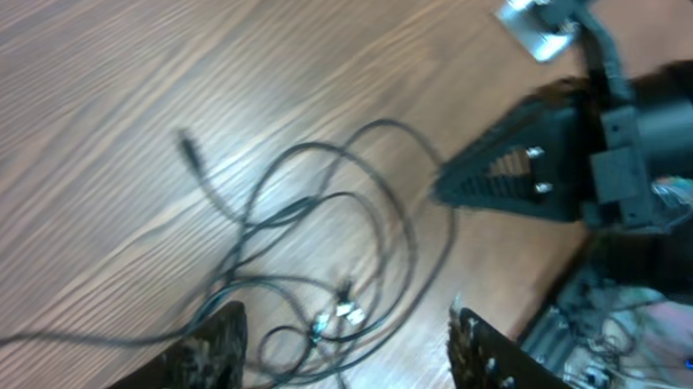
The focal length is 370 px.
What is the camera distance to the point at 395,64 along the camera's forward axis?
0.437 metres

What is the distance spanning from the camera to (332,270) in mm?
384

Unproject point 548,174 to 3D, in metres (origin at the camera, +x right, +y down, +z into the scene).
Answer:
(0.105, -0.011, 0.191)

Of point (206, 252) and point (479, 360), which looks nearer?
point (479, 360)

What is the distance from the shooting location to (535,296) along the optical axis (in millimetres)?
445

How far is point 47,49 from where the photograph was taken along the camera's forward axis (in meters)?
0.343

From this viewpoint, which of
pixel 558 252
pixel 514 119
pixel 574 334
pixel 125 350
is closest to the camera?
pixel 514 119

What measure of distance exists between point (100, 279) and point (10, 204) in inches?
3.81

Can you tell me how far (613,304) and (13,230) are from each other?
622 millimetres

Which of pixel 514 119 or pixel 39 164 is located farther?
pixel 39 164

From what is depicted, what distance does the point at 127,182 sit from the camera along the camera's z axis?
0.345 meters

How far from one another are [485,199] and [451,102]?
27.0 cm

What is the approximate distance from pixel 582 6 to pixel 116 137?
14.63 inches

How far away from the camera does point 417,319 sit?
402mm

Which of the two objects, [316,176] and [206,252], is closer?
[206,252]

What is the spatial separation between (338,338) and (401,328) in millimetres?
69

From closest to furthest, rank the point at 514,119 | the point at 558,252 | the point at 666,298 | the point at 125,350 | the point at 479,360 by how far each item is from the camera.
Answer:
the point at 479,360
the point at 514,119
the point at 125,350
the point at 666,298
the point at 558,252

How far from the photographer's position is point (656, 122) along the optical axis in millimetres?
172

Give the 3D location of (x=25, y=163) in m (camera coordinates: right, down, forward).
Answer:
(-0.279, -0.028, 0.327)

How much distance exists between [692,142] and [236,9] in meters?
0.399

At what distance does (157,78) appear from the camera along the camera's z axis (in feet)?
1.196

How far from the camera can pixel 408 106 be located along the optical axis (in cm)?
43.4

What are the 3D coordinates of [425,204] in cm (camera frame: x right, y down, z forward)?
(9.0, 1.1, 42.3)
